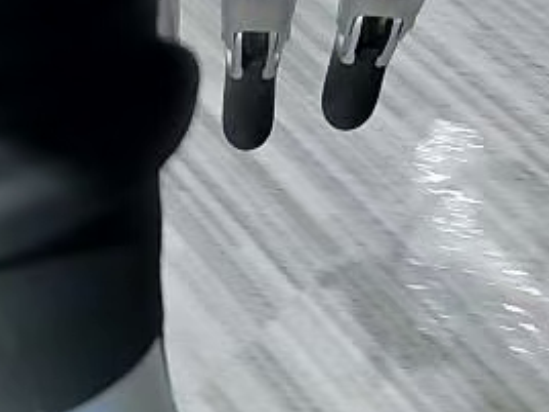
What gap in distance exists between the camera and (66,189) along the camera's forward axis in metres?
0.051

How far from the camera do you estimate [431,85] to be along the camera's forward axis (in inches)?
25.10

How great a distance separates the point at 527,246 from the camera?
585 millimetres

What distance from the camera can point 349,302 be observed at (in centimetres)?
61.5

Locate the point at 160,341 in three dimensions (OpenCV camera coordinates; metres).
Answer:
(-0.013, 0.015, 0.067)

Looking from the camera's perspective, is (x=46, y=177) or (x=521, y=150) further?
(x=521, y=150)

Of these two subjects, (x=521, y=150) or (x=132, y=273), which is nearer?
(x=132, y=273)

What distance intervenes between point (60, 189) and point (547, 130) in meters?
0.611

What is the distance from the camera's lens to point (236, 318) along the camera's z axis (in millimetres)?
635

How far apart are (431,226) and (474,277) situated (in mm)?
61

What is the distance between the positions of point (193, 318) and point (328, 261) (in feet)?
0.508

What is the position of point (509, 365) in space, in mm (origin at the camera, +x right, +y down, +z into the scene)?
(204, 141, 570)

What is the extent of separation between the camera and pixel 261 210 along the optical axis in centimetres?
66.2

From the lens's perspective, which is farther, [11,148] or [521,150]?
[521,150]

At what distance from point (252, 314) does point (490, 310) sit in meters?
0.221

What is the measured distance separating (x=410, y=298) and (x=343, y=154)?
0.157 m

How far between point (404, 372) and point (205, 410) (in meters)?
0.200

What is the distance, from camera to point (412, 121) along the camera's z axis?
0.636m

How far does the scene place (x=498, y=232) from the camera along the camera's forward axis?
1.950ft

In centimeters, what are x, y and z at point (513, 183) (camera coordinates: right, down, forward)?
(21.4, -2.0, 59.8)

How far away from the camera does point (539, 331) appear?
0.568 meters
